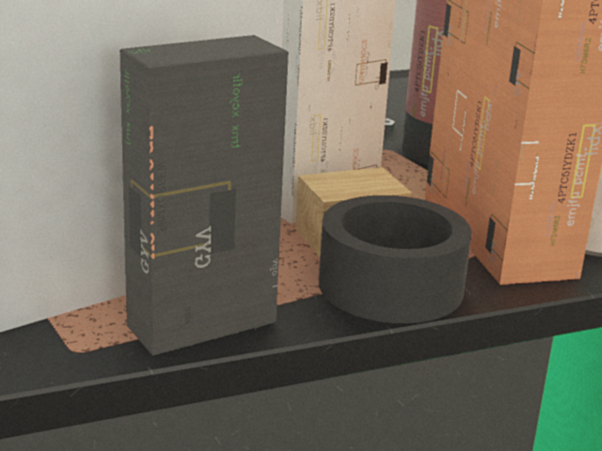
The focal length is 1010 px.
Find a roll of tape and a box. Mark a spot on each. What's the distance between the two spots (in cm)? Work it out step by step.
Roll of tape: at (393, 272), depth ≈ 64.5 cm
Box: at (201, 187), depth ≈ 58.1 cm
Gap across the image ≈ 12.7 cm
Depth gap = 64.5 - 58.1 = 6.4 cm
Distance = sqrt(gap across the image^2 + depth gap^2) = sqrt(12.7^2 + 6.4^2) = 14.2 cm
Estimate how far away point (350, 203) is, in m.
0.715
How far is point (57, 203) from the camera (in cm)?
61.8
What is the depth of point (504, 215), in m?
0.703
